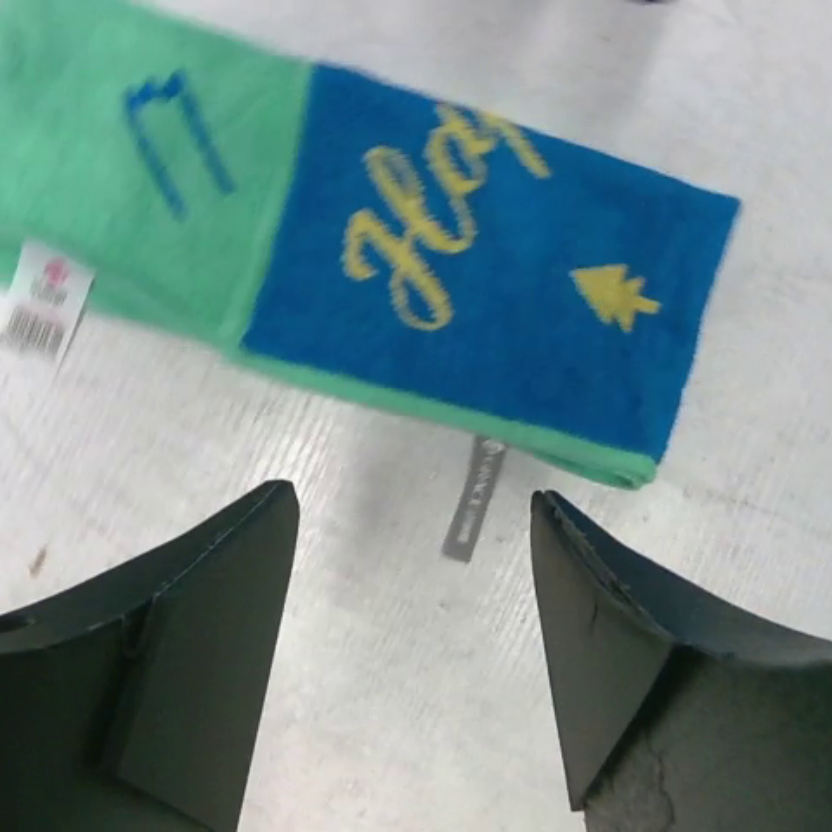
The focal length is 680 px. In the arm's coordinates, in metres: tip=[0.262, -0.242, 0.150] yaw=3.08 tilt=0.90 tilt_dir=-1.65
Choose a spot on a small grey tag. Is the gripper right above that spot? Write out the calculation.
Small grey tag: pixel (489, 451)
Where the gripper would land: (417, 468)
Gap right in the picture ≈ 0.031 m
Gap up in the picture ≈ 0.008 m
Picture right, in the arm's axes = (cos(yaw), sin(yaw)) = (cos(3.08), sin(3.08)) = (-0.998, 0.062)
Picture up, in the arm's axes = (-sin(yaw), cos(yaw)) = (-0.062, -0.998)
Move = gap right · picture right + gap up · picture up = 0.031 · (-0.998, 0.062) + 0.008 · (-0.062, -0.998) = (-0.031, -0.006) m
Goal = tip + move = (0.262, -0.242) + (-0.031, -0.006) = (0.231, -0.248) m
Length of the move = √((-0.031)² + (-0.006)²) = 0.032 m
Lined up (within 0.02 m)? 0.032 ≥ 0.02, so no
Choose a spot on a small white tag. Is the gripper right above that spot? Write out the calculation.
Small white tag: pixel (49, 290)
Where the gripper would land: (417, 468)
Gap right in the picture ≈ -0.154 m
Gap up in the picture ≈ 0.073 m
Picture right, in the arm's axes = (cos(yaw), sin(yaw)) = (cos(3.08), sin(3.08)) = (-0.998, 0.062)
Picture up, in the arm's axes = (-sin(yaw), cos(yaw)) = (-0.062, -0.998)
Move = gap right · picture right + gap up · picture up = -0.154 · (-0.998, 0.062) + 0.073 · (-0.062, -0.998) = (0.149, -0.082) m
Goal = tip + move = (0.262, -0.242) + (0.149, -0.082) = (0.411, -0.324) m
Length of the move = √(0.149² + (-0.082)²) = 0.170 m
Lined up (within 0.02 m)? 0.170 ≥ 0.02, so no
